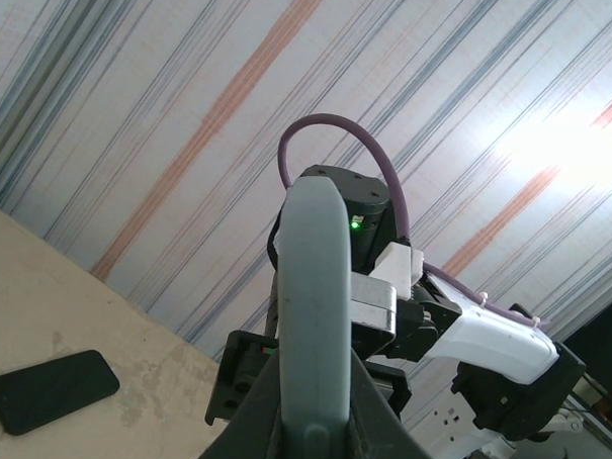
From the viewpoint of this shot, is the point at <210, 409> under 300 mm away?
yes
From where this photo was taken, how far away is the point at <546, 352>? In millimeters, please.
394 mm
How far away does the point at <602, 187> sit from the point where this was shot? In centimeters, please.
73.7 cm
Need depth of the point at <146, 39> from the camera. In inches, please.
25.8 in
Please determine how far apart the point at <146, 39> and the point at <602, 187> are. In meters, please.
0.867 m
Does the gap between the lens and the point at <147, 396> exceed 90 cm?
no
